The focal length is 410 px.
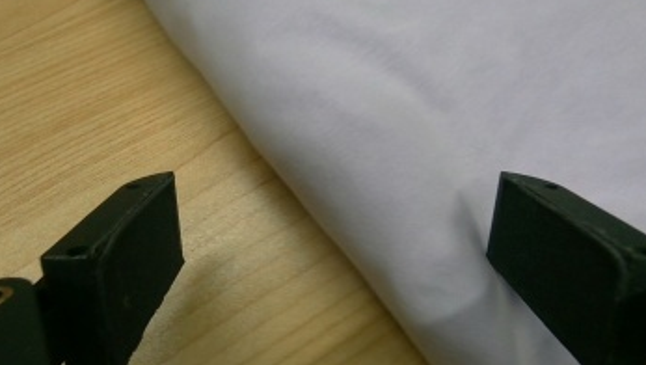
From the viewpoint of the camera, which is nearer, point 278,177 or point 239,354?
point 239,354

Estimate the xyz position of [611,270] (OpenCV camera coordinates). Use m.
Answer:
(0.046, 0.014, 0.067)

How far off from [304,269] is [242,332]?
24mm

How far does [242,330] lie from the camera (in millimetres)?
106

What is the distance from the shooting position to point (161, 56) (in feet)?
0.47

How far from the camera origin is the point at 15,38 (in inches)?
5.51

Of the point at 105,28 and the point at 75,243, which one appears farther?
the point at 105,28

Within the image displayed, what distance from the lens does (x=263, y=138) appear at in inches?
4.84

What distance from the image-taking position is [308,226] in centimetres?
12.1

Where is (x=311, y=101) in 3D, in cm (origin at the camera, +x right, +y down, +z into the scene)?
(-0.3, -2.1, 10.2)

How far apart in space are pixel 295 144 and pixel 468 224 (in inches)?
1.82

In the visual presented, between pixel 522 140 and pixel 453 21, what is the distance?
0.185ft

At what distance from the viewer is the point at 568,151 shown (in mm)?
127

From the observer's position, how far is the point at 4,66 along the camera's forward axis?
0.439 feet

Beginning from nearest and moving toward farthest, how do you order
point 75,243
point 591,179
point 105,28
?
point 75,243 → point 591,179 → point 105,28

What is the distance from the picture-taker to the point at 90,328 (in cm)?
6.2

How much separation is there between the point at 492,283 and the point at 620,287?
0.099ft

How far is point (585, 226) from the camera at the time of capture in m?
0.07

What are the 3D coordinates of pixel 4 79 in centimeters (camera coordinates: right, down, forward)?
(-11.1, -3.6, 13.2)

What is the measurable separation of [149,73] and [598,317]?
5.58 inches

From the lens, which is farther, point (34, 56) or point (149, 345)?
point (34, 56)

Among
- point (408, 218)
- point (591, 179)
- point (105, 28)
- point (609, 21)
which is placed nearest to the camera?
point (408, 218)
